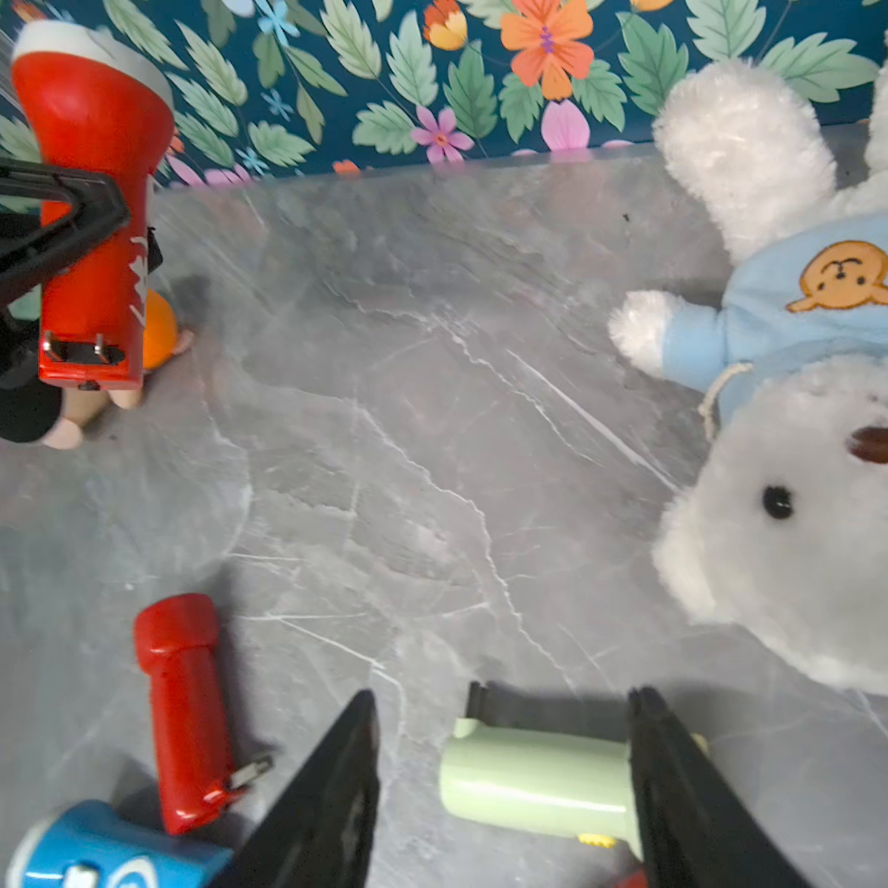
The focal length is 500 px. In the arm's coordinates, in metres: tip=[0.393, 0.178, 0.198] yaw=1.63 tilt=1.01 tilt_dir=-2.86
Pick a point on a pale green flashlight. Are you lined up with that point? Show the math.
Pale green flashlight: pixel (533, 775)
Spot straight below the gripper: (617, 726)
Gap right in the picture ≈ -0.035 m
Gap up in the picture ≈ -0.019 m
Picture right, in the arm's axes = (cos(yaw), sin(yaw)) = (cos(1.63), sin(1.63)) = (-0.059, 0.998)
Picture up, in the arm's axes = (-sin(yaw), cos(yaw)) = (-0.998, -0.059)
Move = gap right × picture right + gap up × picture up = -0.035 × (-0.059, 0.998) + (-0.019) × (-0.998, -0.059) = (0.021, -0.034) m
New position = tip + move = (0.393, 0.178) + (0.021, -0.034) = (0.414, 0.144) m
Length of the move = √(0.021² + (-0.034)²) = 0.040 m
Lined up (within 0.02 m)? 0.040 ≥ 0.02, so no
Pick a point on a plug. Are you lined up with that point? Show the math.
Plug: pixel (83, 351)
Spot straight below the gripper: (617, 726)
Gap right in the picture ≈ -0.144 m
Gap up in the picture ≈ 0.104 m
Picture right, in the arm's axes = (cos(yaw), sin(yaw)) = (cos(1.63), sin(1.63)) = (-0.059, 0.998)
Picture up, in the arm's axes = (-sin(yaw), cos(yaw)) = (-0.998, -0.059)
Move = gap right × picture right + gap up × picture up = -0.144 × (-0.059, 0.998) + 0.104 × (-0.998, -0.059) = (-0.095, -0.150) m
New position = tip + move = (0.393, 0.178) + (-0.095, -0.150) = (0.298, 0.028) m
Length of the move = √((-0.095)² + (-0.150)²) = 0.178 m
Lined up (within 0.02 m)? 0.178 ≥ 0.02, so no
